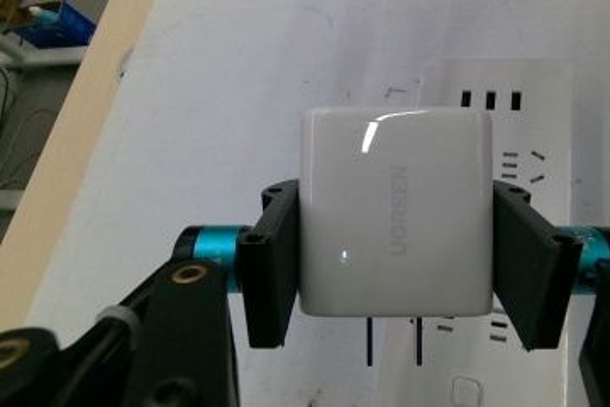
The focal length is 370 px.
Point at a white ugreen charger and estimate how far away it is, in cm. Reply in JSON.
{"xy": [395, 180], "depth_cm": 7.9}
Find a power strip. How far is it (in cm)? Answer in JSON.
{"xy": [480, 370], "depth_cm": 17.4}
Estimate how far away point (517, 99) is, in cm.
21.2
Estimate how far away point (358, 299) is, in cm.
8.0
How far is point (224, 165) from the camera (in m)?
0.283
